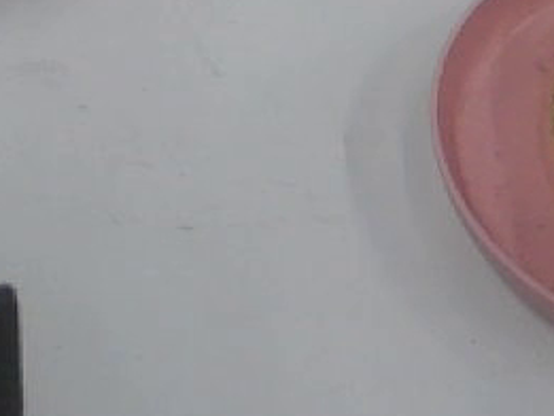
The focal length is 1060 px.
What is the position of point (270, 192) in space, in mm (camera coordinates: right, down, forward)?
(-3, -7, 432)

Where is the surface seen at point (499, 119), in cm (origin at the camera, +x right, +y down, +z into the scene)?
(9.2, -3.6, 43.1)

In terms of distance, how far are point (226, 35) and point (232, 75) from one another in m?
0.03

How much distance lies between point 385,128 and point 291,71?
5.2 cm

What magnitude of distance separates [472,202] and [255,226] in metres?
0.09

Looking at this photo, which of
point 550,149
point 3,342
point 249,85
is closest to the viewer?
point 3,342

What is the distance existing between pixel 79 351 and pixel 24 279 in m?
0.04

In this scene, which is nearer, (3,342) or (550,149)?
(3,342)

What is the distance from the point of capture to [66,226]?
43.3cm

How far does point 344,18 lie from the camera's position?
0.48 metres

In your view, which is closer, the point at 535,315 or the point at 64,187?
the point at 535,315

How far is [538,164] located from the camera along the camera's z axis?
418 mm

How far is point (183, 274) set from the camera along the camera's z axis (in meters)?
0.41

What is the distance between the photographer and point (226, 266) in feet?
1.36

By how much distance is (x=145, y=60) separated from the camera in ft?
1.57

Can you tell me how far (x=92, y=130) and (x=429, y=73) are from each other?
0.487 feet

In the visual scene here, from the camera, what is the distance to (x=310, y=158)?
440 millimetres

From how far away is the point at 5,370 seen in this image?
11.7cm

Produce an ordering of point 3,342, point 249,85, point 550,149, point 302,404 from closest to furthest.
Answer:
point 3,342 < point 302,404 < point 550,149 < point 249,85

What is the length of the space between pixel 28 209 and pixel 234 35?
0.12m

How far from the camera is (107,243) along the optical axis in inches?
16.76

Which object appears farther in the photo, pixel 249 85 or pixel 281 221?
pixel 249 85

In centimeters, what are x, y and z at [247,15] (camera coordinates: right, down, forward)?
(-1.4, -8.9, 48.7)
